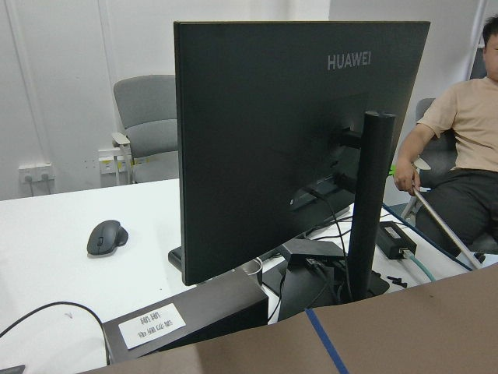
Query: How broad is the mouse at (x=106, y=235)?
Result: 8.7 cm.
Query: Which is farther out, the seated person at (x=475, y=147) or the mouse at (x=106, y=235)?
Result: The seated person.
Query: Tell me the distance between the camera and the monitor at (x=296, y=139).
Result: 47.5 cm.
